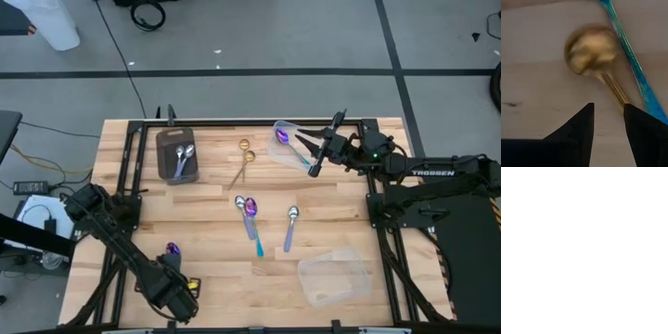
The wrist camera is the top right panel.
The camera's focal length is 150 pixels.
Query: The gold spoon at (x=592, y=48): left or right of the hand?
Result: left
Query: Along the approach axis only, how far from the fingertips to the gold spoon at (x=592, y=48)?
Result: 3cm
